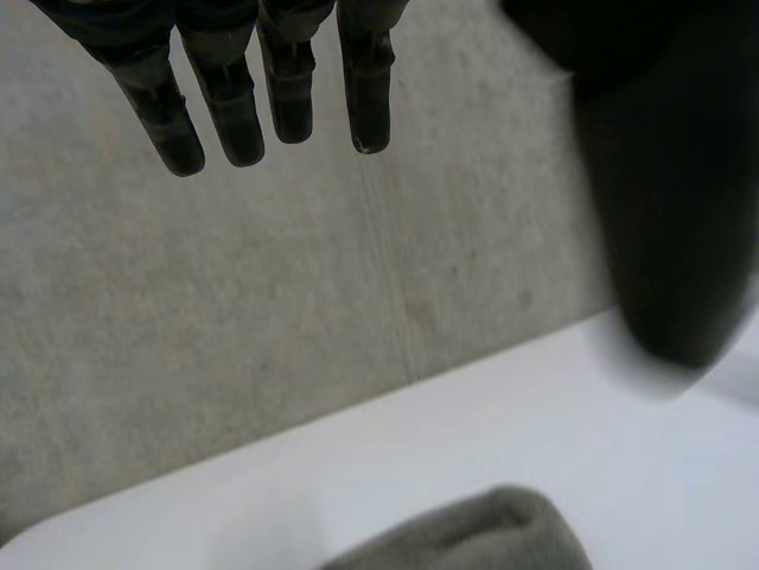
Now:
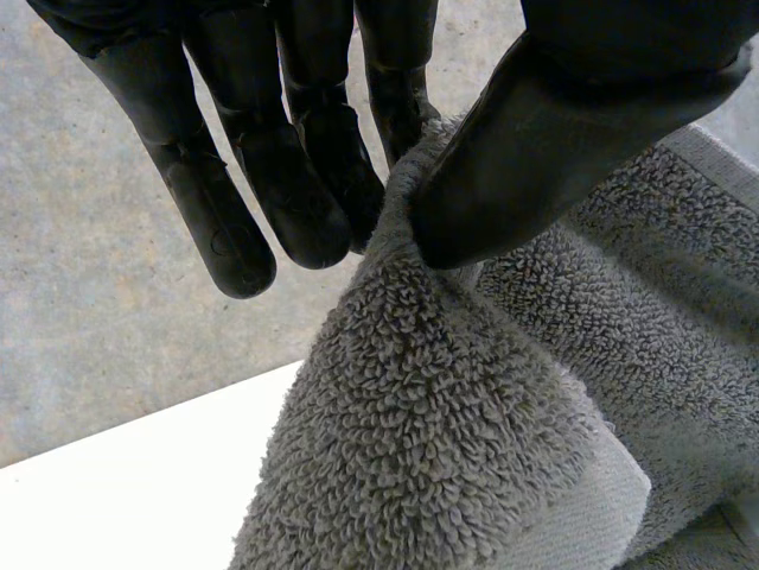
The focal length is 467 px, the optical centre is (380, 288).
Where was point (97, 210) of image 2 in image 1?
[147, 282]
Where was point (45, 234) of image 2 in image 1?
[102, 306]
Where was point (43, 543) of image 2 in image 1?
out of view
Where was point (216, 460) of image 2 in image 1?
[250, 527]
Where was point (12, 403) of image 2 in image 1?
[75, 454]
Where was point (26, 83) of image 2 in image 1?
[87, 173]
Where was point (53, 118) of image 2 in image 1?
[109, 201]
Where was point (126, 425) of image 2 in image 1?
[172, 475]
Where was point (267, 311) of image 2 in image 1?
[300, 369]
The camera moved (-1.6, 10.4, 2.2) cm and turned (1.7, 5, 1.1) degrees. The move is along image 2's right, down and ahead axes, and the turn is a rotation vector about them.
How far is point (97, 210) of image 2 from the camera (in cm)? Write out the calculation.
Same point in image 1: (147, 282)
Lens distortion: small
Without the rotation = (147, 282) rotated by (-1.7, -5, -1.1) degrees = (94, 301)
Disparity in y = 301 - 210 = 91 px
Pixels from centre = 301 - 288 = 13 px
Depth = (focal length * move down - pixels from centre * move ahead) / disparity = (467 * 10.4 - 13 * 2.2) / 91 = (4856.8 - 28.6) / 91 = 4828.2 / 91 = 53.1 cm
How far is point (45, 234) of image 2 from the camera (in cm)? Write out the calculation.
Same point in image 1: (102, 306)
Lens distortion: small
Without the rotation = (102, 306) rotated by (-1.7, -5, -1.1) degrees = (44, 327)
Disparity in y = 327 - 234 = 93 px
Pixels from centre = 327 - 288 = 39 px
Depth = (focal length * move down - pixels from centre * move ahead) / disparity = (467 * 10.4 - 39 * 2.2) / 93 = (4856.8 - 85.8) / 93 = 4771 / 93 = 51.3 cm
